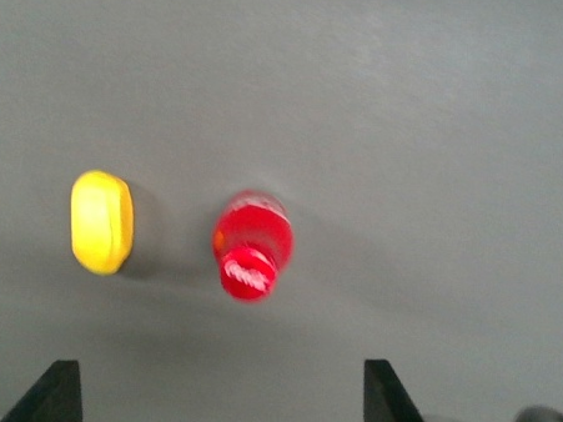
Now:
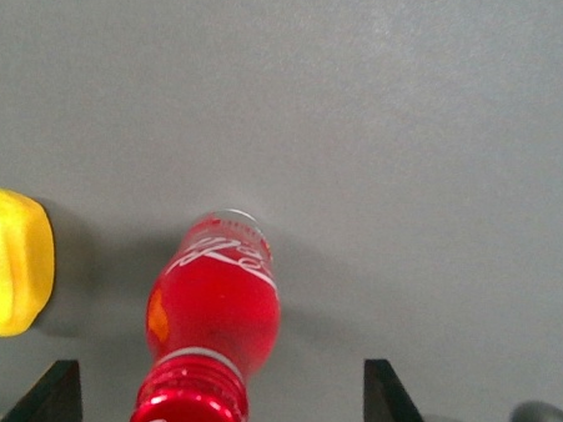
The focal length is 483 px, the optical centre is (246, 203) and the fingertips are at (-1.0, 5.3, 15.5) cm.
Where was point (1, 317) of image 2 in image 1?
[103, 258]
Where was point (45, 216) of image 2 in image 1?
[128, 191]
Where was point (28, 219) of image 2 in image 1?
[119, 190]
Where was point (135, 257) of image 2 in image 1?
[191, 223]
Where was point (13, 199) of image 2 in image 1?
[108, 177]
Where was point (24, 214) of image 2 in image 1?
[118, 187]
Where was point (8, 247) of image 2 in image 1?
[108, 208]
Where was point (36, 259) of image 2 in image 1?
[125, 219]
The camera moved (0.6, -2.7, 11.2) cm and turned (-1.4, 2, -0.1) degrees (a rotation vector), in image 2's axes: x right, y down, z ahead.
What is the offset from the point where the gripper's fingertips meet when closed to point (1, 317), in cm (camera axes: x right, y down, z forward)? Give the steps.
In image 1: (103, 258)
Lens distortion: small
Corrected for the turn = (103, 258) rotated by (1.4, -2, 0.1) degrees = (85, 246)
Disparity in x = 85 - 1 = 84 px
Pixels from centre = 85 - 246 = -161 px
Depth = (focal length * move right - pixels from centre * move ahead) / disparity = (483 * 0.6 - (-161) * 11.2) / 84 = (289.8 - (-1803.2)) / 84 = 2093 / 84 = 24.9 cm
Right of the camera ~ -12.8 cm
Down from the camera ~ 5.9 cm
From the fingertips = (right, down, depth) - fingertips = (-12.8, 5.9, 24.9) - (-1.0, 5.3, 15.5) = (-11.8, 0.6, 9.4) cm
Would the fingertips close on that exact spot? no
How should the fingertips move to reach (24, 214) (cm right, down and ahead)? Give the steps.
In image 1: (118, 187)
Lens distortion: small
Corrected for the turn = (118, 187) rotated by (1.4, -2, 0.1) degrees = (100, 175)
Disparity in x = 100 - 24 = 76 px
Pixels from centre = 100 - 246 = -146 px
Depth = (focal length * move right - pixels from centre * move ahead) / disparity = (483 * 0.6 - (-146) * 11.2) / 76 = (289.8 - (-1635.2)) / 76 = 1925 / 76 = 25.3 cm
Right of the camera = (x - centre x) * depth / focal length = (24 - 246) * 25.3 / 483 = -11.6 cm
Down from the camera = (y - centre y) * depth / focal length = (214 - 203) * 25.3 / 483 = 0.6 cm
From the fingertips = (right, down, depth) - fingertips = (-11.6, 0.6, 25.3) - (-1.0, 5.3, 15.5) = (-10.6, -4.7, 9.8) cm
Would the fingertips close on that exact spot? no
